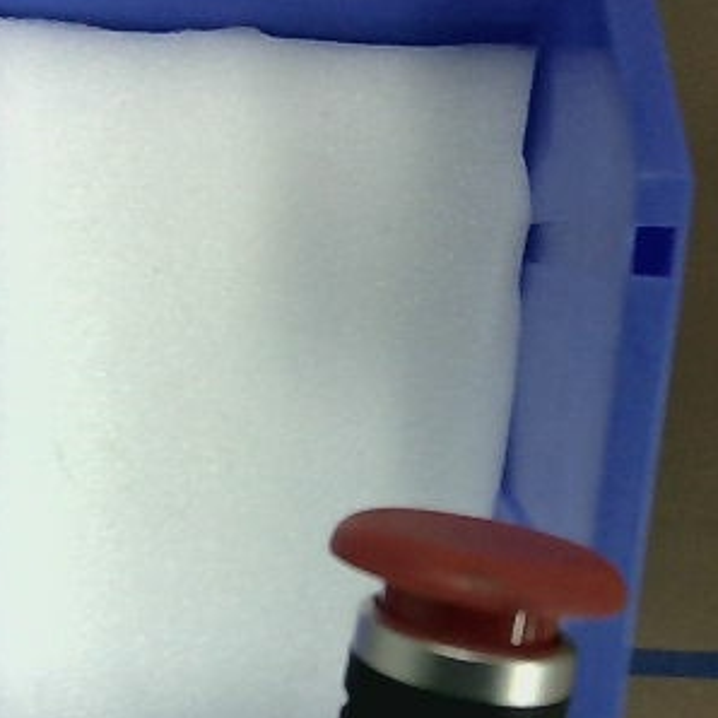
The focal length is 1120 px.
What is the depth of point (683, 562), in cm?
39.0
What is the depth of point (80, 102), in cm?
31.9
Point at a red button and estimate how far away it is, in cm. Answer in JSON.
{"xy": [473, 584], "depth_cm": 14.4}
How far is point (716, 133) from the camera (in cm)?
36.4
